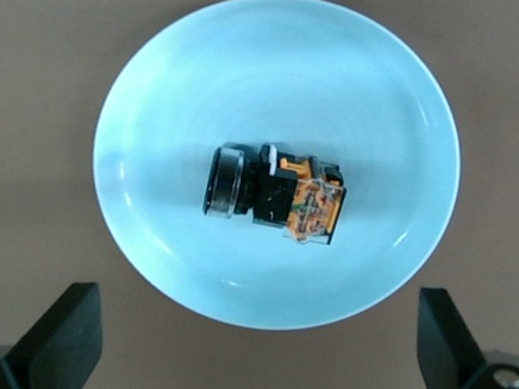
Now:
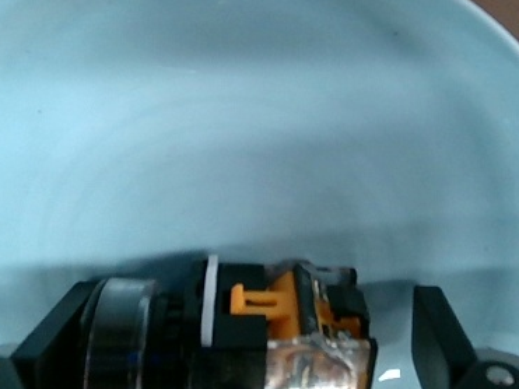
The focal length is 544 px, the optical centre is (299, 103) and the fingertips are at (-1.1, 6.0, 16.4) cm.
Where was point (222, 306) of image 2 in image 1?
[277, 163]
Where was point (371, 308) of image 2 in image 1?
[345, 178]
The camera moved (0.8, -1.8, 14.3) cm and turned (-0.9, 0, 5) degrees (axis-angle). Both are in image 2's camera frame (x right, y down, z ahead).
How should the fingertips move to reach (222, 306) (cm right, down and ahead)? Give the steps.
Match in image 1: (277, 163)
Lens distortion: small
Corrected for the turn = (277, 163) rotated by (0.9, 0, -5) degrees = (282, 156)
Shift in y = 156 − 306 = -150 px
Pixels from centre = 156 − 103 = 53 px
Depth = (focal length × move down − pixels from centre × move ahead) / shift = (544 × (-1.8) − 53 × 14.3) / (-150) = (-979.2 − 757.9) / (-150) = -1737.1 / (-150) = 11.6 cm
Right of the camera = (x − centre x) × depth / focal length = (222 − 299) × 11.6 / 544 = -1.6 cm
Down from the camera = (y − centre y) × depth / focal length = (306 − 103) × 11.6 / 544 = 4.3 cm
From the fingertips = (right, down, depth) − fingertips = (-1.6, 4.3, 11.6) − (-1.1, 6.0, 16.4) = (-0.5, -1.7, -4.8) cm
Would the fingertips close on that exact spot? no
